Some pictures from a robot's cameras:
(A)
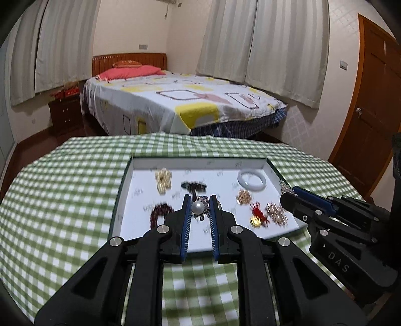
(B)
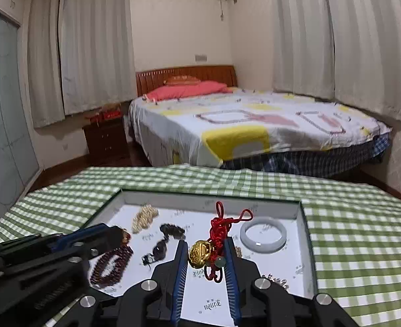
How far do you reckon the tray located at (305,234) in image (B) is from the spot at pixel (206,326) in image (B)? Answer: 17.6 centimeters
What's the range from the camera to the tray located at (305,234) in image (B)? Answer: 23.3 centimeters
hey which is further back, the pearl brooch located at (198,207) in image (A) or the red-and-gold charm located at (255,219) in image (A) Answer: The red-and-gold charm
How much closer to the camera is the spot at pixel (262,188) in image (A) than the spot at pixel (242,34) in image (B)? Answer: 204.2 centimeters
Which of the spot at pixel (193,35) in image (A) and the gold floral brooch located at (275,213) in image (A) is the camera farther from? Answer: The spot at pixel (193,35) in image (A)
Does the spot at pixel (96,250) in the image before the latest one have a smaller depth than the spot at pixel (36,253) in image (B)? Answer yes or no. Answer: No
